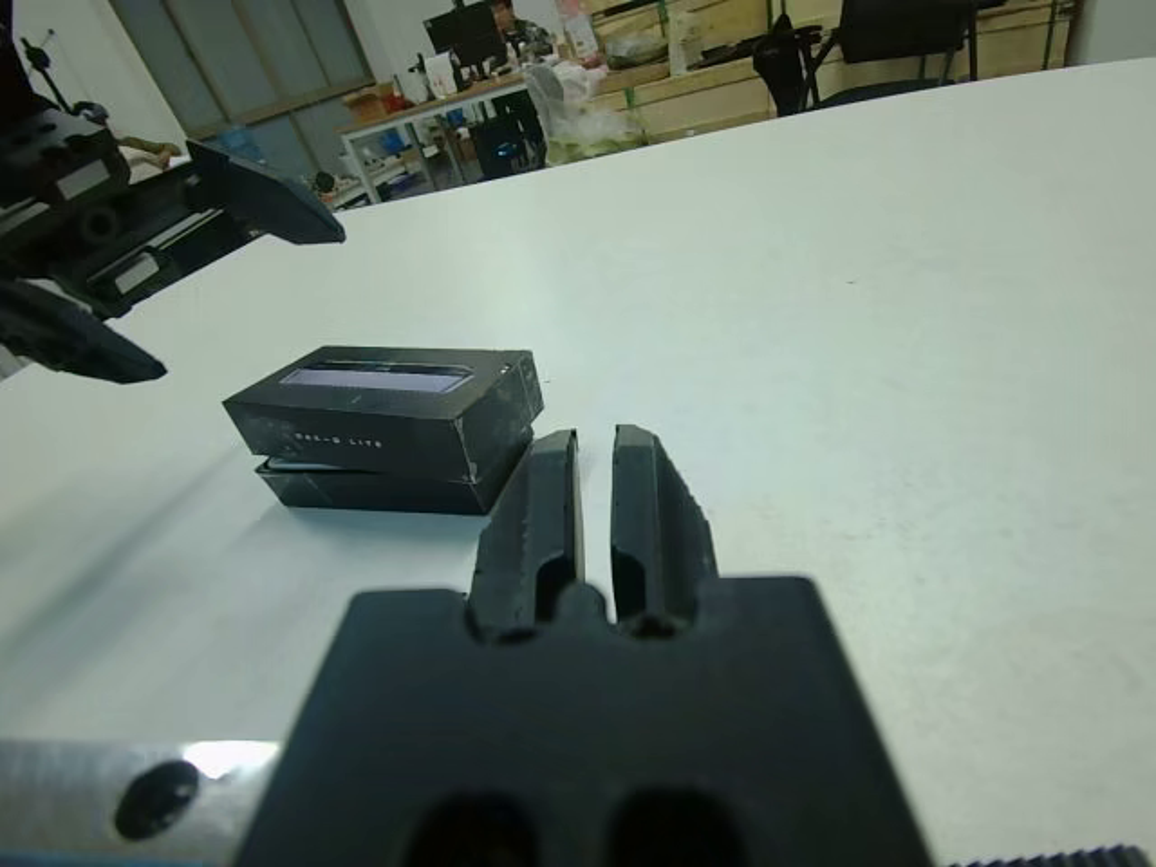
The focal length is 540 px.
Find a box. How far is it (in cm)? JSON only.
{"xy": [419, 414], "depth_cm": 17.9}
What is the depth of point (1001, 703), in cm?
11.0
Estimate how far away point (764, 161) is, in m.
0.449
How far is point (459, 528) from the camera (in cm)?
19.4
